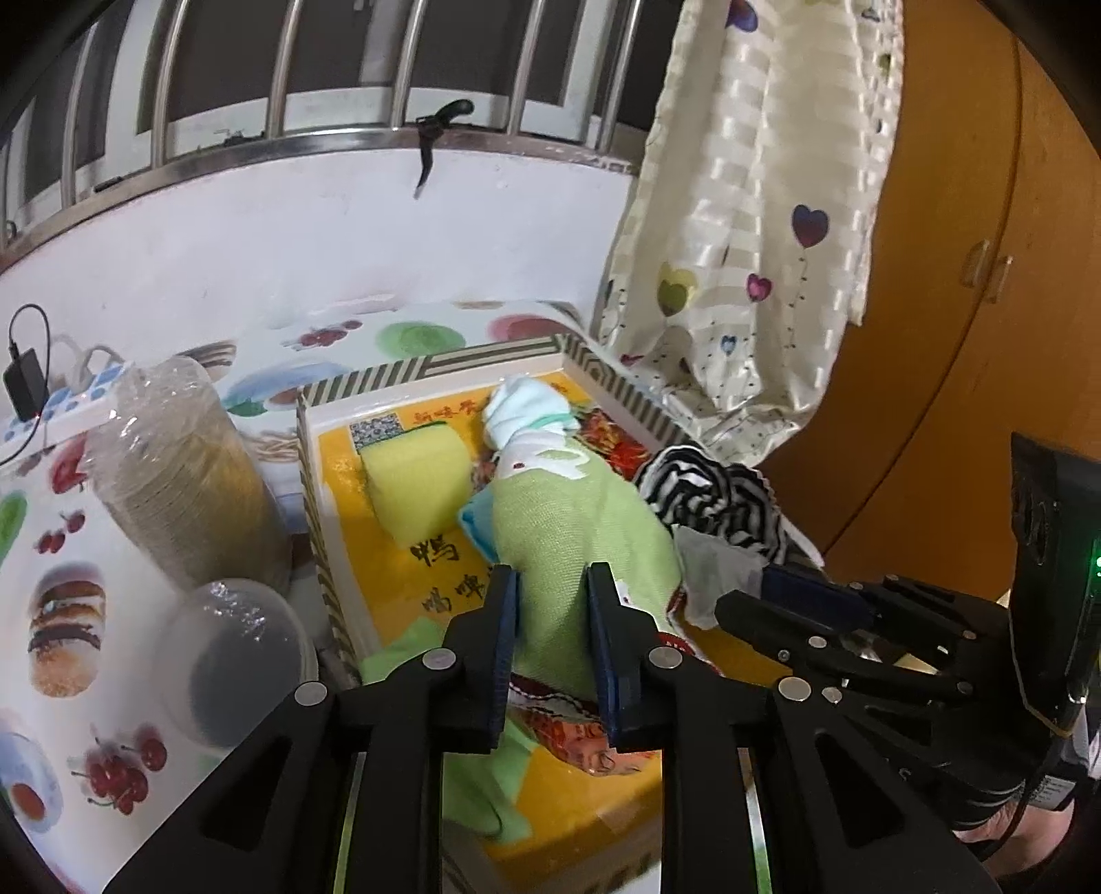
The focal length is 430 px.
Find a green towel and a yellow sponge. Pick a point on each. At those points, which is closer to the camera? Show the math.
Green towel: at (579, 537), depth ≈ 12.5 cm
Yellow sponge: at (417, 482), depth ≈ 19.1 cm
Compare the depths: 12.5 < 19.1
Answer: green towel
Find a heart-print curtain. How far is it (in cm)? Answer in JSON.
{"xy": [757, 241], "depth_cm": 53.5}
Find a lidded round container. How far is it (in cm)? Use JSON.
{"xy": [234, 661], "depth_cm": 10.5}
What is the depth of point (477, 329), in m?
0.426
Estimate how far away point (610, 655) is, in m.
0.080
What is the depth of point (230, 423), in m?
0.150
